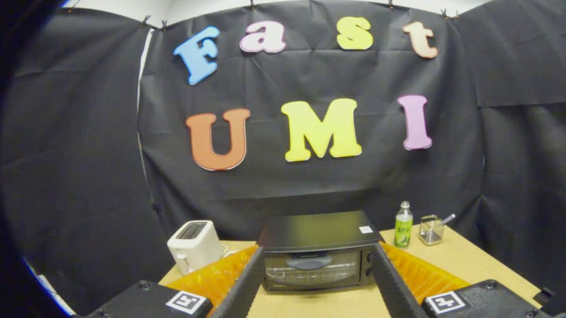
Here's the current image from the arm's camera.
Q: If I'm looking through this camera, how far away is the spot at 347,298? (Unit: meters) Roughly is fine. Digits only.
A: 0.46
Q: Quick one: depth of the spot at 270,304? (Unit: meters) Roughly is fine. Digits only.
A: 0.48
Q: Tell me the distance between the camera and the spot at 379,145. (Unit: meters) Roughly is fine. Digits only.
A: 0.96
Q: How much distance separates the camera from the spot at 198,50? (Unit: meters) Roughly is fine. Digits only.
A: 1.01
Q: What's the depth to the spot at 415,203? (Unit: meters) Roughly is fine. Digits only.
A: 0.95
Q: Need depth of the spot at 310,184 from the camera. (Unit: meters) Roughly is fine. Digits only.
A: 1.00
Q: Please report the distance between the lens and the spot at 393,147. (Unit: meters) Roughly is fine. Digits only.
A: 0.95
